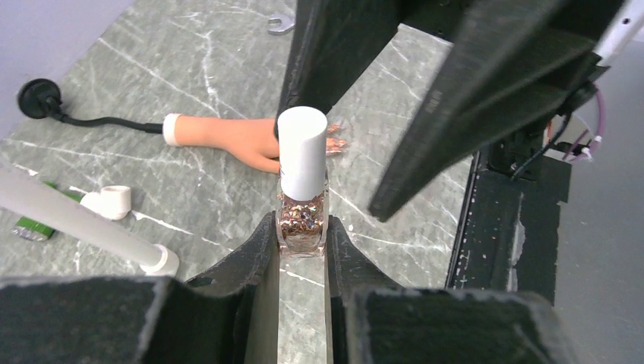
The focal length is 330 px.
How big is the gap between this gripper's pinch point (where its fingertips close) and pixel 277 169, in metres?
0.32

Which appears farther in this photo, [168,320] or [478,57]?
[478,57]

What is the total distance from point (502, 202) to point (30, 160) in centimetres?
70.4

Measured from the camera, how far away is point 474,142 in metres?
0.11

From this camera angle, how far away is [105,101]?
549 millimetres

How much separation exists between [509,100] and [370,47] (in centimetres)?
5.6

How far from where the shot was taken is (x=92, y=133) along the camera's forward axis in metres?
0.52

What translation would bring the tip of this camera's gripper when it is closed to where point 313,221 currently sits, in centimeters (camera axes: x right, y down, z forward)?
(0.3, -0.4, -3.3)

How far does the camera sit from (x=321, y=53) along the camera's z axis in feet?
0.37

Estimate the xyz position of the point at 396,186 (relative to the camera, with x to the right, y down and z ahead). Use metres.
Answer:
(0.022, 0.001, 0.096)

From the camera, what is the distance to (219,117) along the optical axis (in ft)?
1.59

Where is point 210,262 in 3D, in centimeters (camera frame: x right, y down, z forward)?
(-14.4, 10.3, 42.6)

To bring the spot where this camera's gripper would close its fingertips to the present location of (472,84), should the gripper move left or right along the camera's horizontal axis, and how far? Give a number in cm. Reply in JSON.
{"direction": "right", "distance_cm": 4.3}

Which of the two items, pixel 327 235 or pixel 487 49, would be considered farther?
pixel 327 235

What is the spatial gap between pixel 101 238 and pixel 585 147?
0.62m

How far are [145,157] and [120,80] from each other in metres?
0.18

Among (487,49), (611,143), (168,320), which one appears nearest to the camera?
(168,320)

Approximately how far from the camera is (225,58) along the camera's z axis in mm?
586

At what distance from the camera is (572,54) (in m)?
0.10

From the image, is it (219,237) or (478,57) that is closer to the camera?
(478,57)

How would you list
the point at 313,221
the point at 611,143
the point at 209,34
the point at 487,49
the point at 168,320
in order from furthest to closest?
the point at 209,34 → the point at 611,143 → the point at 313,221 → the point at 487,49 → the point at 168,320

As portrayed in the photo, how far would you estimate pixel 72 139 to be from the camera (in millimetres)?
517

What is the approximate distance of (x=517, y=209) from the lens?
442 mm

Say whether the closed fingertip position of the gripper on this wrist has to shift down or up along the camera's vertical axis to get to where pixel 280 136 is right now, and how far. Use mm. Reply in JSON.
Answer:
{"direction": "up", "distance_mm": 32}

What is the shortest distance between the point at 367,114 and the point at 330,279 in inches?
18.45

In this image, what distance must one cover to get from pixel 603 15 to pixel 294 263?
0.11 m

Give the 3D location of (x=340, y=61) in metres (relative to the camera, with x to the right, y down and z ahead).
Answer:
(0.007, -0.046, 0.122)
